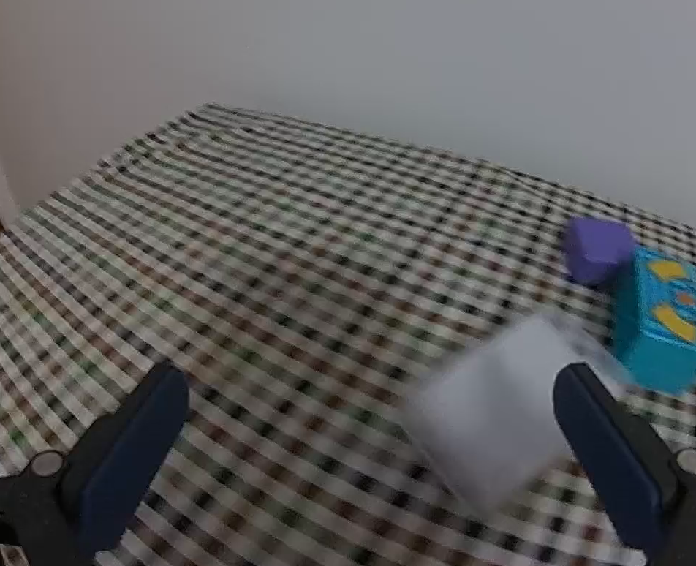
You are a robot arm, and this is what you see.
which one is more distant pixel (x=455, y=466) or pixel (x=273, y=113)
Pixel (x=273, y=113).
Which is nearer to us in this shot, pixel (x=110, y=14) or pixel (x=447, y=469)?
Pixel (x=447, y=469).
Where in the image can you see the purple block?
(x=594, y=249)
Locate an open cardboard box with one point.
Not in frame.
